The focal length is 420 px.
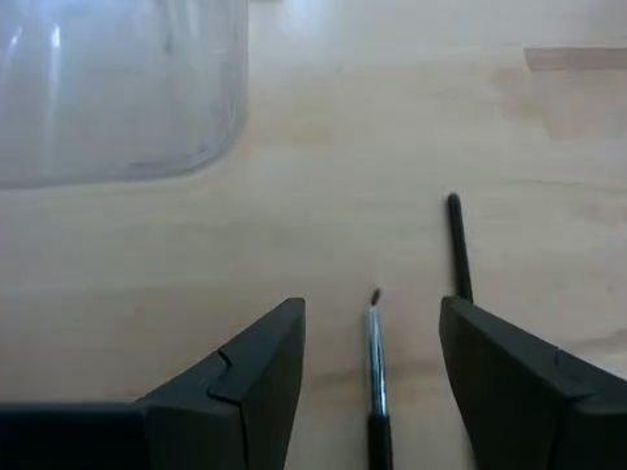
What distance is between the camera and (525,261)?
0.447ft

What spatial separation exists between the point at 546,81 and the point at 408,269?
9.9 cm

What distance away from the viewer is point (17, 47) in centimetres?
14.7

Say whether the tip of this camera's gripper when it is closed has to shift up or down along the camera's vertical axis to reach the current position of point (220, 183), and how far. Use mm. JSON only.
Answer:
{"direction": "up", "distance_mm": 36}

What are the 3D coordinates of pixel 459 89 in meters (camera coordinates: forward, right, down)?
(0.156, 0.055, -0.055)

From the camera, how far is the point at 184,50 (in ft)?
0.496

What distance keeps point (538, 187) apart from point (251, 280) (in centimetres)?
10.5

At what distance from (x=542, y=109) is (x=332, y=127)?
0.082 meters

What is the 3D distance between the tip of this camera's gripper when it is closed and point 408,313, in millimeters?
23

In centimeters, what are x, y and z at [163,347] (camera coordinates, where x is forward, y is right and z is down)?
(11.9, -4.1, 3.1)

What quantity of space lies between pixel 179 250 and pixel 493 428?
0.311 feet

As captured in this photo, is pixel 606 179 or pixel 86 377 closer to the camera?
pixel 86 377

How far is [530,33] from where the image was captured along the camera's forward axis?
168 millimetres

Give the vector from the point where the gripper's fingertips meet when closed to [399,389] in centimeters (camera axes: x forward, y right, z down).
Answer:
(1.1, 0.8, 2.4)

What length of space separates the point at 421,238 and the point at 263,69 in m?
0.081

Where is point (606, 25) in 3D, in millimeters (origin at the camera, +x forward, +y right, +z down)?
(173, 126, -90)

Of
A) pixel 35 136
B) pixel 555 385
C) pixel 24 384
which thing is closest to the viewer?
pixel 555 385

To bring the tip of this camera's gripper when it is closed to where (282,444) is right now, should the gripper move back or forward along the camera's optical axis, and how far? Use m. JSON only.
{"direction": "back", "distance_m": 0.026}

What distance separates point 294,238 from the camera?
5.21 inches

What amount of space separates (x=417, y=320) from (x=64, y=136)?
0.125 metres

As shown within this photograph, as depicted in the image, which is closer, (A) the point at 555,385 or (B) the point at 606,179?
(A) the point at 555,385

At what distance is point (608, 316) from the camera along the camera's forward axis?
0.434 ft

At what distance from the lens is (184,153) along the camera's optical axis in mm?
139

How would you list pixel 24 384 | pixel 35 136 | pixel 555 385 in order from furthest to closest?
pixel 35 136, pixel 24 384, pixel 555 385

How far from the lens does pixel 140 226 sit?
0.130 meters

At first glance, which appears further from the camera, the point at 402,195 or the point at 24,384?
the point at 402,195

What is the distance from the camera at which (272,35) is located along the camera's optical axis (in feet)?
0.514
